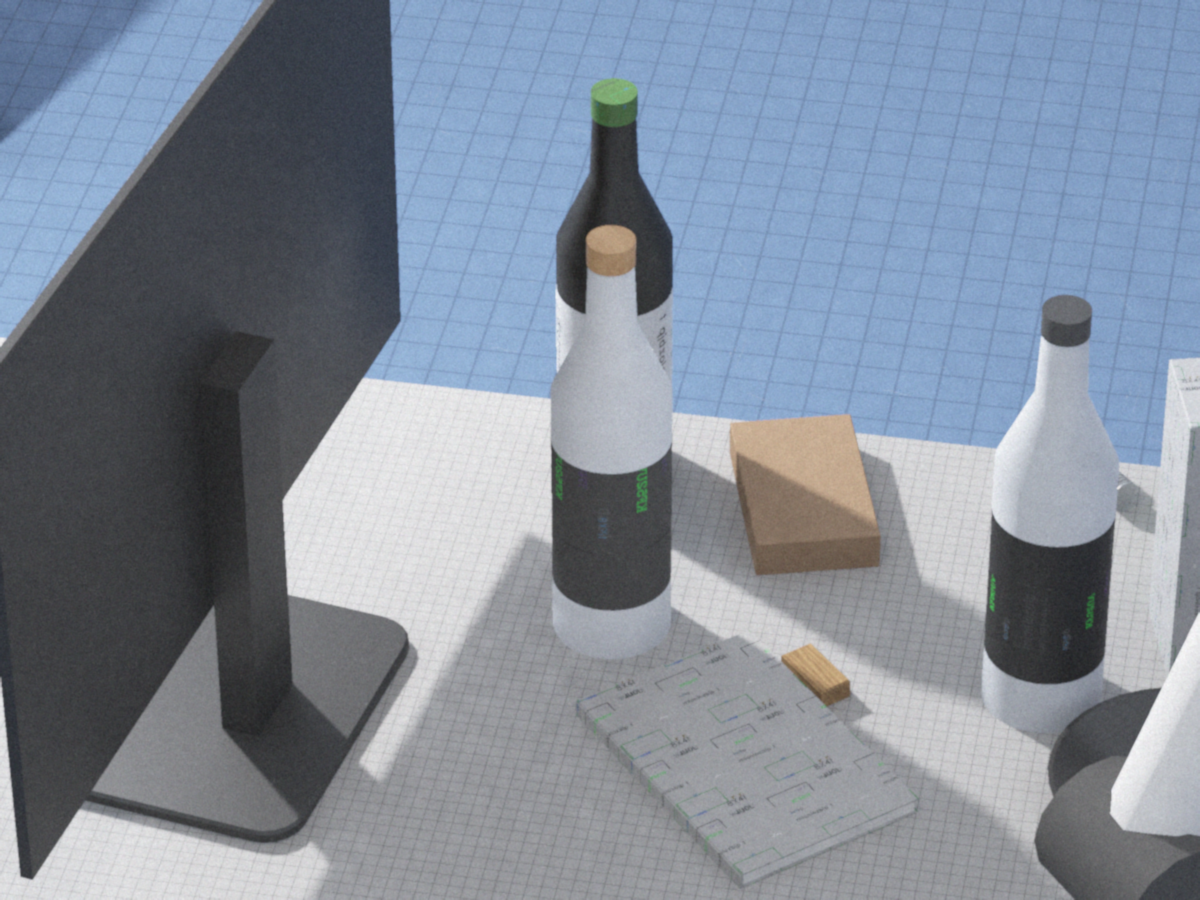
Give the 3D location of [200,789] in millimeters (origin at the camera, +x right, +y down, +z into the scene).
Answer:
(-246, 209, 3097)

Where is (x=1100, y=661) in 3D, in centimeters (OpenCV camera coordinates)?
(31.2, 13.2, 314.2)

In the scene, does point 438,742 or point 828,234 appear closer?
point 438,742

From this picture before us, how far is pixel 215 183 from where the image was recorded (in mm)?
2938

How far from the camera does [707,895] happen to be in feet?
9.96

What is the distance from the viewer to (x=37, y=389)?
9.001ft

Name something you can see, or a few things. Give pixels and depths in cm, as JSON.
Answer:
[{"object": "bottle", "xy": [611, 469], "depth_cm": 311.6}, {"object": "monitor", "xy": [201, 450], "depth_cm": 300.8}]

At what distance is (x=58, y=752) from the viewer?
288.7 cm

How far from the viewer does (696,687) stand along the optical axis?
3.17m

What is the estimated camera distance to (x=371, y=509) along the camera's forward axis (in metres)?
3.33

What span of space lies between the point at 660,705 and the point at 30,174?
197.1cm

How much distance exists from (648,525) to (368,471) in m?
0.28

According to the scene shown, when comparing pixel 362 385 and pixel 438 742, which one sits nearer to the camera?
pixel 438 742

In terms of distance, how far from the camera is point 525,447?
11.103 ft

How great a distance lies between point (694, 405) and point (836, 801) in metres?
1.62

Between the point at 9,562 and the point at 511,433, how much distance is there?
0.69m

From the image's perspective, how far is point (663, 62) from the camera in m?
5.14
